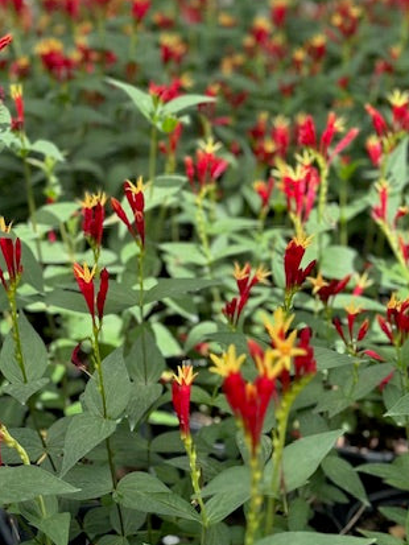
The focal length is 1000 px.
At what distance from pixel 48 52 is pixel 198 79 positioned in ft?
2.04

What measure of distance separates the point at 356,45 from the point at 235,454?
1735 millimetres

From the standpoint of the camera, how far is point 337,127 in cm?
129

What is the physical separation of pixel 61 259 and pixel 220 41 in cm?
169

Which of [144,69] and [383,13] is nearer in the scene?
[144,69]

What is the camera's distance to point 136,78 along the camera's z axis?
2.22 m

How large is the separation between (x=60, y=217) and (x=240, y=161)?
2.40 ft

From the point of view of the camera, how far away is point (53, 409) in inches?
59.2

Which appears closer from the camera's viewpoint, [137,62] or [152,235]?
[152,235]

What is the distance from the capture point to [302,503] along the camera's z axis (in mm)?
1116

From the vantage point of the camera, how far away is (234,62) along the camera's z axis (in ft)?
8.13

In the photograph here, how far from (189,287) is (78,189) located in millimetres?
1033

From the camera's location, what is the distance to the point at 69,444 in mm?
896

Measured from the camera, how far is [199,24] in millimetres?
2864

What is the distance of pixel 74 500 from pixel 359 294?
0.53 meters

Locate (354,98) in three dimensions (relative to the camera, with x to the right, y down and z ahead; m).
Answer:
(0.33, -0.39, 2.23)

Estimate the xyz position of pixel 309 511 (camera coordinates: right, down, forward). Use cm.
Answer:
(12, 28, 117)

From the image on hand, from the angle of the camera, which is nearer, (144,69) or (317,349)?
(317,349)

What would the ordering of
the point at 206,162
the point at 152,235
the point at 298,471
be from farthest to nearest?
1. the point at 152,235
2. the point at 206,162
3. the point at 298,471

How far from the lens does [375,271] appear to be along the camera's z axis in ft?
5.22

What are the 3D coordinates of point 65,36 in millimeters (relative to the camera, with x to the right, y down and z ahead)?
(-391, -663, 2795)

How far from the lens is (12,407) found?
1309 millimetres

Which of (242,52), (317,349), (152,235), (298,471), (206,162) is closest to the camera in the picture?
(298,471)
